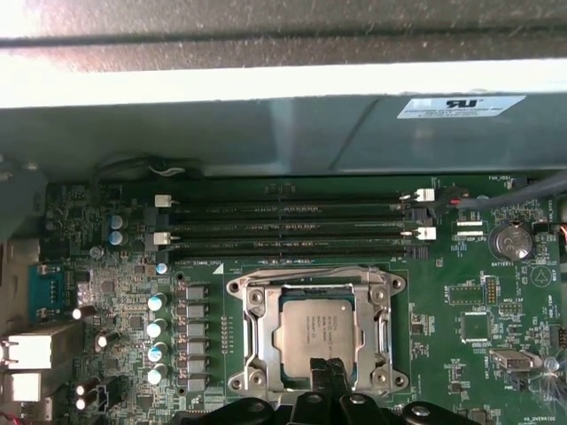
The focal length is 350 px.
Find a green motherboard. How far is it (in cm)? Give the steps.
Position in the image: (475, 338)
Opposite edges: (298, 178), (298, 389)
Size in pixels = 389 − 178 = 211 px
True size ≈ 11.9 cm
Depth = focal length × true size / size in pixels = 350 × 11.9 / 211 = 19.7 cm
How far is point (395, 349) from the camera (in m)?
0.201
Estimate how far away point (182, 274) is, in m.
0.205
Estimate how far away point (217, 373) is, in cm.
20.2
